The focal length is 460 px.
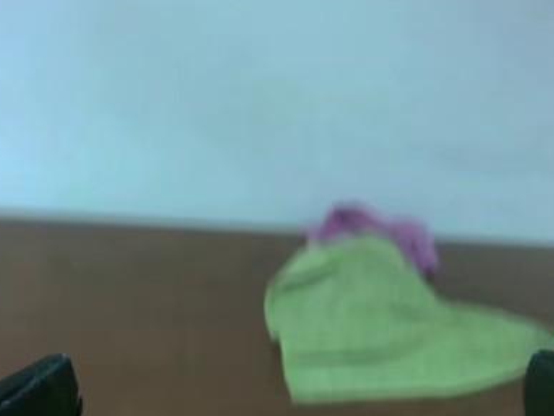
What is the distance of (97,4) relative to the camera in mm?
568

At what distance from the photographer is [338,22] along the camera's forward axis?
22.71 inches

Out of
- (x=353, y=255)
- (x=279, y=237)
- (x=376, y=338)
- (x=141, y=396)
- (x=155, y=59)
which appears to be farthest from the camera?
(x=279, y=237)

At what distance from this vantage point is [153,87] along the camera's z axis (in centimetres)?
60.6

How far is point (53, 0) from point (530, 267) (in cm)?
70.3

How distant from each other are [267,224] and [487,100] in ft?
1.146

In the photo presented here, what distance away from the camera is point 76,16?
22.57 inches

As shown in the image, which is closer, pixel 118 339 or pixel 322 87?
pixel 118 339

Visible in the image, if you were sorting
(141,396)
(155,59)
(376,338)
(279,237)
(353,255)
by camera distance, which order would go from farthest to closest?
1. (279,237)
2. (155,59)
3. (353,255)
4. (376,338)
5. (141,396)

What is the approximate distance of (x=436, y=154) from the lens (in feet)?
2.109

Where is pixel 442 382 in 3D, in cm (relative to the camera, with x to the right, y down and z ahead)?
(14.9, 15.7, 40.5)

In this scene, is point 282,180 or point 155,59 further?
point 282,180

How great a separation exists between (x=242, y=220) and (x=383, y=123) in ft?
0.791

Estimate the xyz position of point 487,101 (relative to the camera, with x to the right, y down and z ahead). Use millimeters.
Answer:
(285, -143, 616)

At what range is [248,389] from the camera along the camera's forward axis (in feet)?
1.280

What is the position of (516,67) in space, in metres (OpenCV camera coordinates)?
(0.315, -0.185, 0.599)

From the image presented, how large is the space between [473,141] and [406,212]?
13.6 centimetres

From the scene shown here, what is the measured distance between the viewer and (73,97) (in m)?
0.611

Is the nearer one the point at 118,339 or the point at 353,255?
the point at 118,339

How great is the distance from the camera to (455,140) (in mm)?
635

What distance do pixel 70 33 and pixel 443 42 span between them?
46.7cm

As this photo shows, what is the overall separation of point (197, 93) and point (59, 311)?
1.024 ft

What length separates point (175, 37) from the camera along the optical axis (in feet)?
1.913
